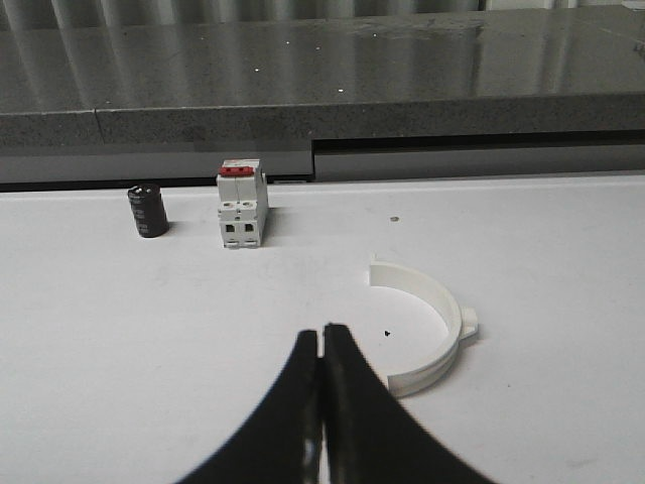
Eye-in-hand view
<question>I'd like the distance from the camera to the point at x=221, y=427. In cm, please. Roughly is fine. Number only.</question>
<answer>30</answer>
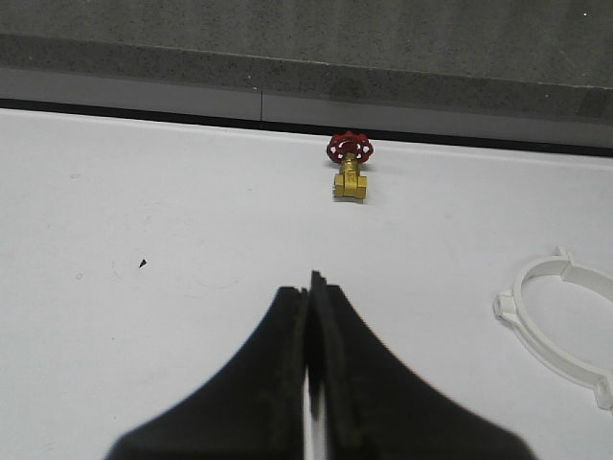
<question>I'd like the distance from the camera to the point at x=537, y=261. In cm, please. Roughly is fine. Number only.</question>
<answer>43</answer>
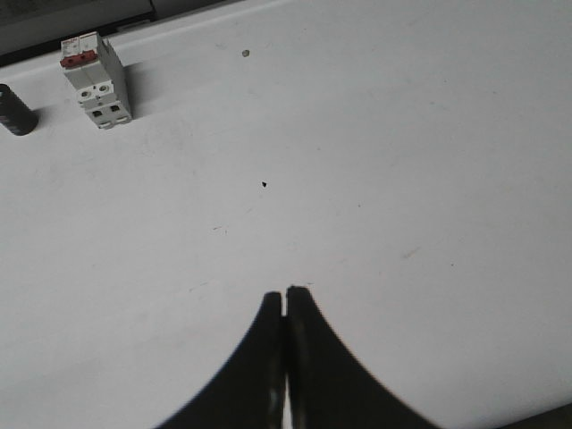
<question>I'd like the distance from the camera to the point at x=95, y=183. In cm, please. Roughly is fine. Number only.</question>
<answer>42</answer>
